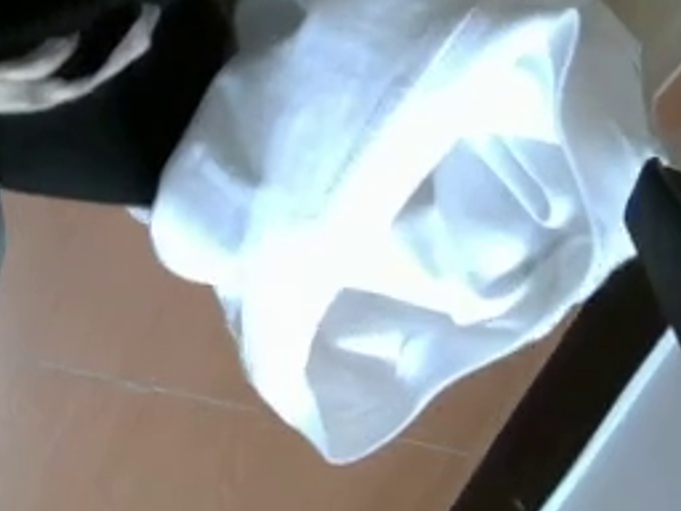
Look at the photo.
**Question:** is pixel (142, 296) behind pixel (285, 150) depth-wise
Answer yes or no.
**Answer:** yes

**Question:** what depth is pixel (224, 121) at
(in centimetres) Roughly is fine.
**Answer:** 28

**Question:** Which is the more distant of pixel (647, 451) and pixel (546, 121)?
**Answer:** pixel (647, 451)

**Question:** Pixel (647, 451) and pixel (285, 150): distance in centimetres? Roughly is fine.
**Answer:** 70

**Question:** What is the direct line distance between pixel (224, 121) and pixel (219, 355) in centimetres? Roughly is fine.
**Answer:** 48

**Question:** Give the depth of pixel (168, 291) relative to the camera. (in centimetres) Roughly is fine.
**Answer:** 69

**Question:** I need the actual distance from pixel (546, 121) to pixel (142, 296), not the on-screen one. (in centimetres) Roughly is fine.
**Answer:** 47

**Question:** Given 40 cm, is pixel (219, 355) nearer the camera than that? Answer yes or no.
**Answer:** no

